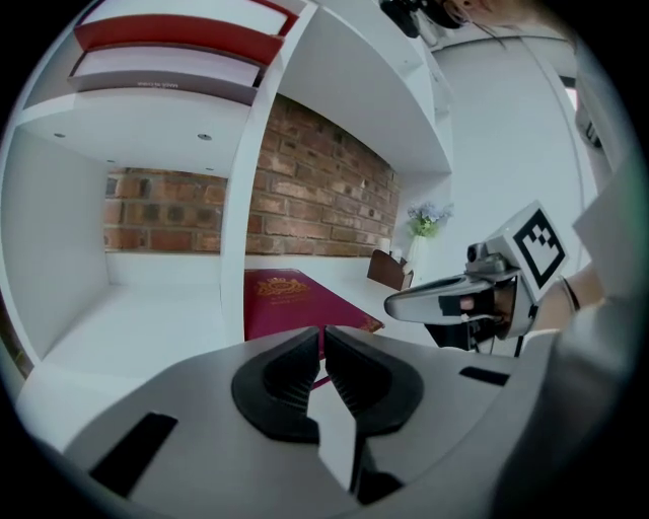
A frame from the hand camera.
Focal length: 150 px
real distance the spot at pixel (330, 130) to the spot at pixel (415, 300) = 0.57 metres
the spot at pixel (273, 187) depth from viewpoint = 0.39 metres
farther one between the spot at pixel (422, 273) and the spot at pixel (415, 300) = The spot at pixel (422, 273)
